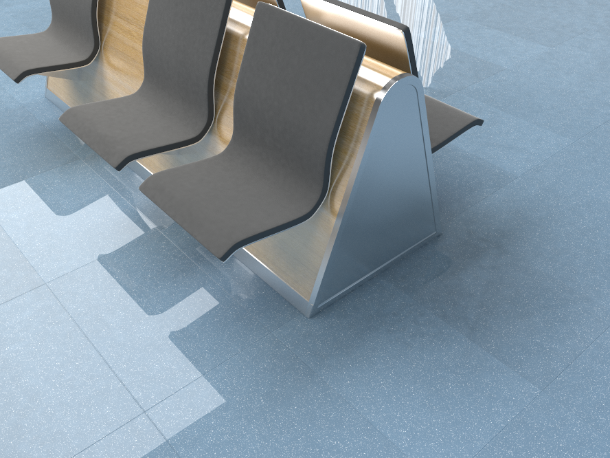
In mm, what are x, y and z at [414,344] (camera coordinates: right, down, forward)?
(368, 389, 2046)

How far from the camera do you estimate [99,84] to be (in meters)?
3.01

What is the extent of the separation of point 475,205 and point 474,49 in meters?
1.76

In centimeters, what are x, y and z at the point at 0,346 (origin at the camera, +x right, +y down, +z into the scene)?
(-102, 39, 202)

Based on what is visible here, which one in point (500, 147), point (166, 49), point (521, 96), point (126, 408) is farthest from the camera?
point (521, 96)

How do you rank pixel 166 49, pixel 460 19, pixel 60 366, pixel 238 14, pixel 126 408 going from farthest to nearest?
pixel 460 19 > pixel 166 49 > pixel 238 14 > pixel 60 366 > pixel 126 408

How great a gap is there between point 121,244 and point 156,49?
805mm

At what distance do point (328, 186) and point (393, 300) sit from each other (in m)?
0.52

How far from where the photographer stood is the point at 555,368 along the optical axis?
1.98 meters

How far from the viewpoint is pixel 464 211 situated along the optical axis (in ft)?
8.65

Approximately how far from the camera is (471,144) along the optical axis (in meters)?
3.08

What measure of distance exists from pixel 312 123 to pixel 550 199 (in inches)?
52.7

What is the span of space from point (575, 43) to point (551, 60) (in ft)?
1.23

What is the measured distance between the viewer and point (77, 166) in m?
2.89

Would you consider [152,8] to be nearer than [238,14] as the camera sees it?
No

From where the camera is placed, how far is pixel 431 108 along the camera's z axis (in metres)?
2.50

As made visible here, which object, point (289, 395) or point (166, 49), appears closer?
point (289, 395)

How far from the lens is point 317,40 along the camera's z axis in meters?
1.88

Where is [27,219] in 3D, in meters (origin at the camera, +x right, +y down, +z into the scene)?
(-1.18, -0.04, 2.57)

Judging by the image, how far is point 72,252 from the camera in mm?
2403

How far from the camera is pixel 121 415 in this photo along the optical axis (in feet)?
5.95

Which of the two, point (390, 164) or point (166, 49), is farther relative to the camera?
point (166, 49)

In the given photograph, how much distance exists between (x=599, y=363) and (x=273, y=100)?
54.0 inches
